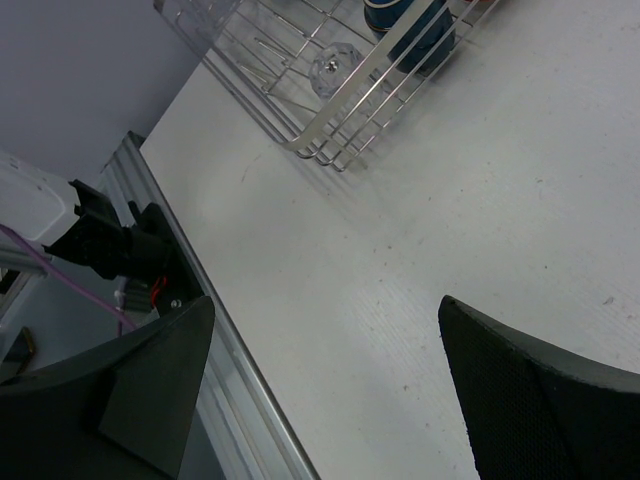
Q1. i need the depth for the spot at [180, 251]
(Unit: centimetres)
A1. 51.6 cm.

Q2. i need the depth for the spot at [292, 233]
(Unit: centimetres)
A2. 43.2 cm.

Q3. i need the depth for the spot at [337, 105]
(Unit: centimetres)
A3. 30.1 cm.

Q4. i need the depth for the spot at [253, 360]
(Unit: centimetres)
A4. 41.7 cm.

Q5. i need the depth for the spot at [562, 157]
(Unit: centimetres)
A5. 30.2 cm.

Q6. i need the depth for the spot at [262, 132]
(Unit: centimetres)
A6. 50.3 cm.

